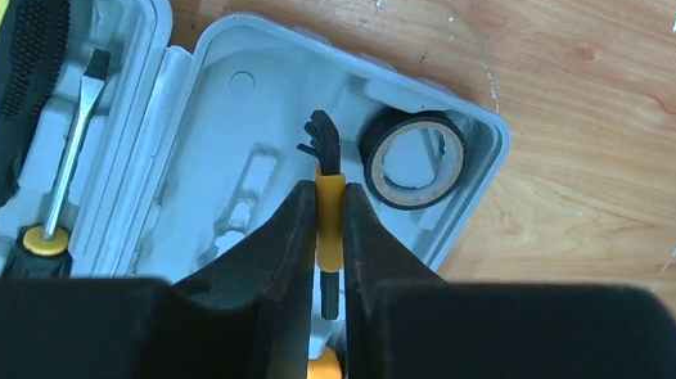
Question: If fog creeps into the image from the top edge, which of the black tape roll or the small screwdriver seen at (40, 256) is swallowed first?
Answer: the black tape roll

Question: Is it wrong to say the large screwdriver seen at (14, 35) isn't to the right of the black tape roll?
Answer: no

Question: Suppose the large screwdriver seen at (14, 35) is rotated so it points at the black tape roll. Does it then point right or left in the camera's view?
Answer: right

